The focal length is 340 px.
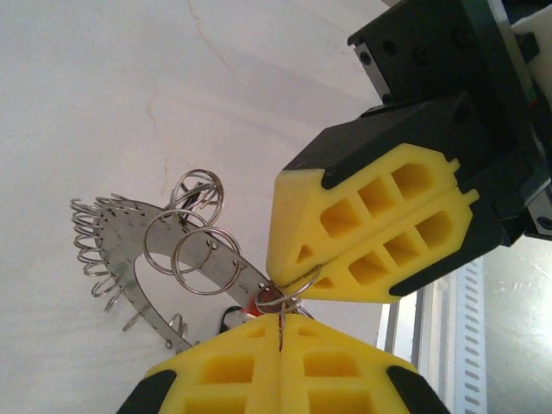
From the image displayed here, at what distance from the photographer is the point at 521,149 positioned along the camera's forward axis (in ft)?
0.32

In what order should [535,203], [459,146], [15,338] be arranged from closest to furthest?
[459,146] < [535,203] < [15,338]

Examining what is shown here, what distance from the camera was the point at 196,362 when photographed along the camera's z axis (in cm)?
6.6

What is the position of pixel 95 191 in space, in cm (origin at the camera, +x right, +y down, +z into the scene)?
(-13.4, -1.1, 24.8)

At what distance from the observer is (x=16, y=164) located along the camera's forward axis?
0.767 feet

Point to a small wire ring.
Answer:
(304, 288)

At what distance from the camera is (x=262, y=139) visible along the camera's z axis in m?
0.33

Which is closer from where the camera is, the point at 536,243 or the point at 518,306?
the point at 518,306

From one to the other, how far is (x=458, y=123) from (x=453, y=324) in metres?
0.30

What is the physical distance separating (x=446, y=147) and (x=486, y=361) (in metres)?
0.33

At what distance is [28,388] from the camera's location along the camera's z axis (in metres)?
0.19

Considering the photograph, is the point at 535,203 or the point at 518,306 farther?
the point at 518,306

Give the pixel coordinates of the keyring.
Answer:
[122, 244]

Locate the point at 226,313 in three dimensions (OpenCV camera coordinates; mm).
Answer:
(-37, 79, 250)

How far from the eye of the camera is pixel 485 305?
0.36 m

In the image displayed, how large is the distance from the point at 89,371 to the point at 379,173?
21.1 centimetres

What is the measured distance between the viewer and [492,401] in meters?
0.32

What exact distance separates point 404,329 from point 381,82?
0.25 meters

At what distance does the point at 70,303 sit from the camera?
0.21 meters
